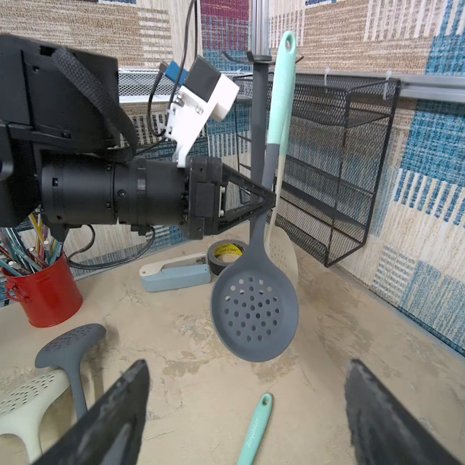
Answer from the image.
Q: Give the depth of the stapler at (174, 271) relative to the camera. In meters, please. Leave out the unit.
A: 0.569
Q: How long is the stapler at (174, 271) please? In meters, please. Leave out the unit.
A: 0.143
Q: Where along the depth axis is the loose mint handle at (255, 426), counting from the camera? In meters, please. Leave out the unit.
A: 0.349
